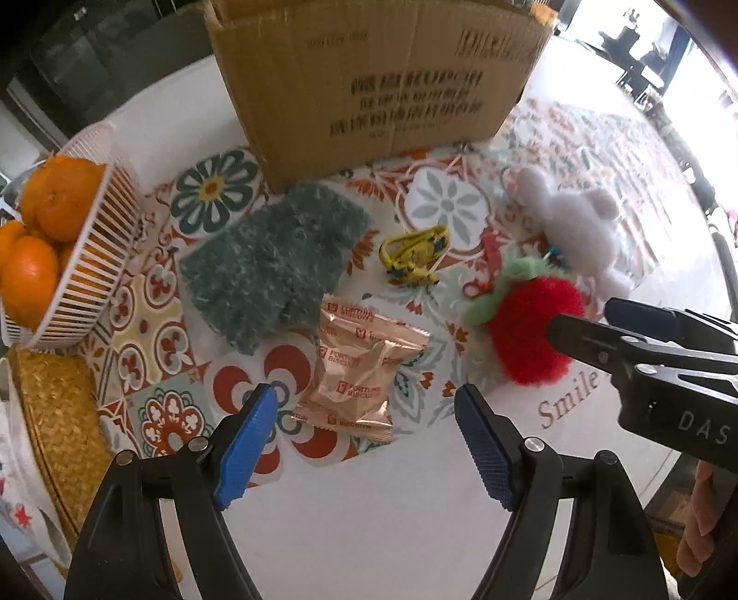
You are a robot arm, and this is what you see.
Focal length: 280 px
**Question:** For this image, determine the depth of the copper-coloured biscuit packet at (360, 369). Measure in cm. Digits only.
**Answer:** 16.0

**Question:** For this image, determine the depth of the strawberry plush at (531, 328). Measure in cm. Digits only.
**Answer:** 15.3

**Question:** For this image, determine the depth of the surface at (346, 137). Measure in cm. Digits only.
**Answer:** 17.5

